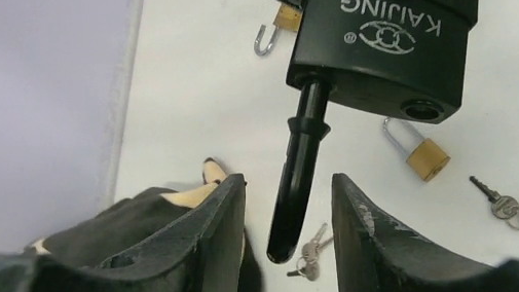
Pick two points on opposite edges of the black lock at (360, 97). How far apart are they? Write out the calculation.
Actual size ≈ 5.0 cm
Edge pixels: (287, 84), (451, 114)
Size in the image = sqrt((451 - 287)^2 + (114 - 84)^2) = 167 px
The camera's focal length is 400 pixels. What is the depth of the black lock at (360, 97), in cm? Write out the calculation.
Depth = focal length * actual size / size in the image = 400 * 5.0 / 167 = 12.0 cm
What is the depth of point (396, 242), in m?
0.084
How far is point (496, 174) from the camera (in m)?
0.324
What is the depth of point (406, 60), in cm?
11.2
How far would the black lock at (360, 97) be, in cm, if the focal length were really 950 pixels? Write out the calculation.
Depth = focal length * actual size / size in the image = 950 * 5.0 / 167 = 28.4 cm
